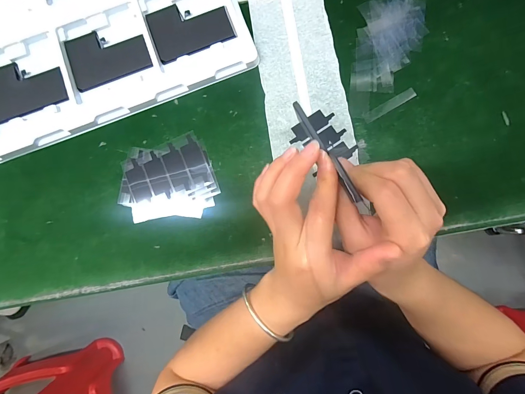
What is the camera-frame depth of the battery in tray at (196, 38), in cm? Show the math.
Edge pixels: (153, 41), (227, 12)
Physical size parallel to the image plane ≈ 9.2 cm
Size in the image = √((227 − 153)² + (41 − 12)²) = 79 px
Focal length ≈ 280 px
Distance from the camera = focal length × physical size / size in the image = 280 × 9.2 / 79 = 32.6 cm
